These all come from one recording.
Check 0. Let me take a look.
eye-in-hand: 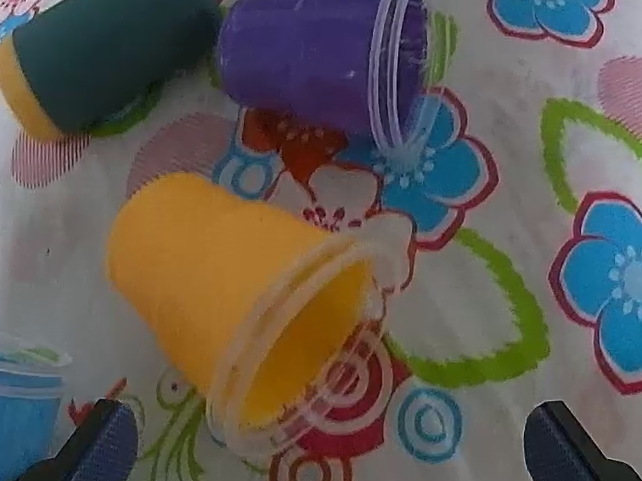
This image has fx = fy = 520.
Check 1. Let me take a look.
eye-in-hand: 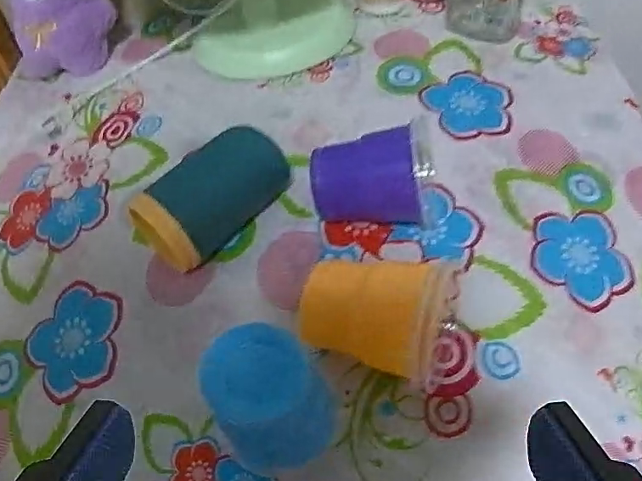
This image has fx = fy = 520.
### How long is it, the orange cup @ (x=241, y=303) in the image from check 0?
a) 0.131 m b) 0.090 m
b

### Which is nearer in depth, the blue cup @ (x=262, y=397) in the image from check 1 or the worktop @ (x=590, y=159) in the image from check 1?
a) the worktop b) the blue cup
b

